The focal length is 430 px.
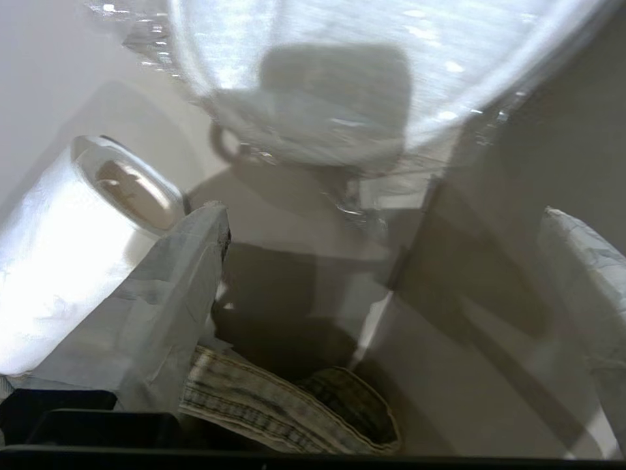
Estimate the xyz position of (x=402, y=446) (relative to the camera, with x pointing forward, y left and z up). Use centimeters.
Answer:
(21.9, -4.8, -11.2)

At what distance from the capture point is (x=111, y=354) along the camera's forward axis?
88mm

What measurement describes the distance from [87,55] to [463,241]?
19.6 centimetres

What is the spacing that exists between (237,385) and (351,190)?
0.119m

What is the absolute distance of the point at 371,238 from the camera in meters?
0.254

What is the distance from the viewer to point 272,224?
0.245 metres

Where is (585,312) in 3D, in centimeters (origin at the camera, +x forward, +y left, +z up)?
(10.8, -7.4, -2.1)

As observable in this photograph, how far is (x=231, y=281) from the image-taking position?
0.845 feet

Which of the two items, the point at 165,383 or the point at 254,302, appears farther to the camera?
the point at 254,302

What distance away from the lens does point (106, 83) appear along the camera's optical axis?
199mm

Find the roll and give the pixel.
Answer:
(51, 260)

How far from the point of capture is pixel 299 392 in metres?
0.206

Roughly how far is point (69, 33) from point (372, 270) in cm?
19.3

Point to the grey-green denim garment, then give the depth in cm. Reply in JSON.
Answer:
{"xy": [293, 404], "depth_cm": 20.5}

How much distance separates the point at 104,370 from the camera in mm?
84

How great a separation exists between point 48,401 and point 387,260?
0.206 m

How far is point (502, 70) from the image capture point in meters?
0.128

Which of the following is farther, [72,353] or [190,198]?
[190,198]
